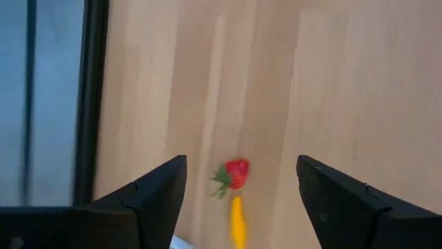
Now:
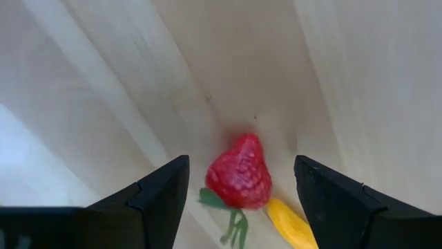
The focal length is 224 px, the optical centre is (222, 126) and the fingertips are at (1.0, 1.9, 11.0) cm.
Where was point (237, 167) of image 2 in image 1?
[238, 169]
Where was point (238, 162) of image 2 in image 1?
[240, 167]
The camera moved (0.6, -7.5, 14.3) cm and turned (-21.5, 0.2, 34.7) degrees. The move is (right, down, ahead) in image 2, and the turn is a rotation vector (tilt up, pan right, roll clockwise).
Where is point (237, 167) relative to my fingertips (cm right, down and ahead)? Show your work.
Match in image 1: (238, 169)
Lens distortion: small
With the camera's turn undone = (238, 169) rotated by (21.5, -0.2, -34.7) degrees = (234, 72)
Parallax in y = 72 - 167 = -95 px
Pixels from centre = 72 - 126 = -54 px
Depth = (focal length · move down - pixels from centre · move ahead) / parallax = (224 · (-7.5) - (-54) · 14.3) / (-95) = (-1680 - (-772.2)) / (-95) = -907.8 / (-95) = 9.6 cm
Right of the camera = (x - centre x) · depth / focal length = (237 - 222) · 9.6 / 224 = 0.6 cm
Down from the camera = (y - centre y) · depth / focal length = (167 - 126) · 9.6 / 224 = 1.8 cm
From the fingertips = (right, down, depth) - fingertips = (0.6, 1.8, 9.6) - (1.0, 1.9, 11.0) = (-0.4, -0.1, -1.4) cm
Between the fingers? yes
